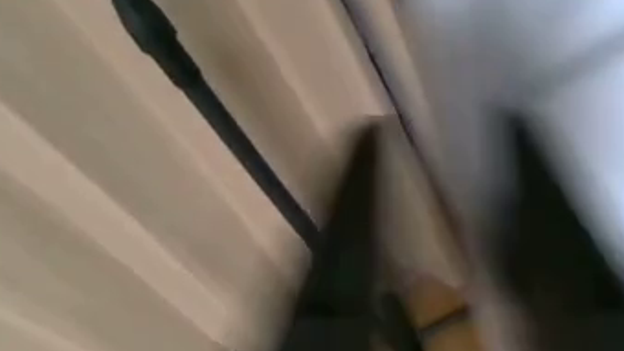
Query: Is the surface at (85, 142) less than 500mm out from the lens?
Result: no
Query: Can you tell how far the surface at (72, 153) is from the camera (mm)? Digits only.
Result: 806
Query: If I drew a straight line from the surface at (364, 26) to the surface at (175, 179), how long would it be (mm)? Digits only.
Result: 361
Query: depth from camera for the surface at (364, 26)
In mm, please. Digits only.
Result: 783
